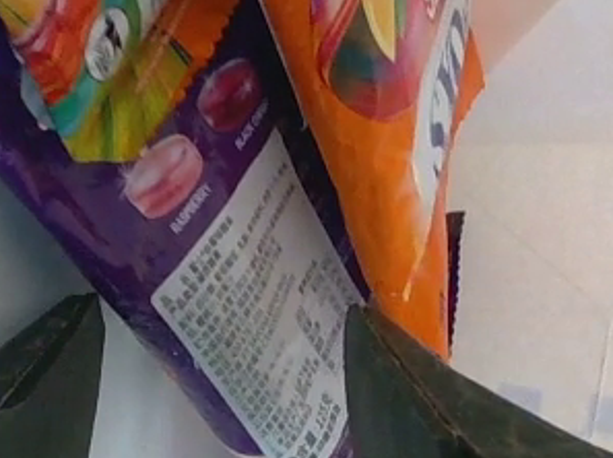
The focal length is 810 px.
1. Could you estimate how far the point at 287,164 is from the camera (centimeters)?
Roughly 14.8 centimeters.
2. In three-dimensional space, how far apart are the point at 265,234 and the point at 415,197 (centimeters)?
I get 2.9 centimeters.
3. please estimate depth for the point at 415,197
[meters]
0.150 meters from the camera.
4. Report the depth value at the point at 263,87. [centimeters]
Around 14.1 centimeters.
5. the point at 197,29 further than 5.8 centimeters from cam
Yes
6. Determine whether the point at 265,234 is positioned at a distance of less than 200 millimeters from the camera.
Yes
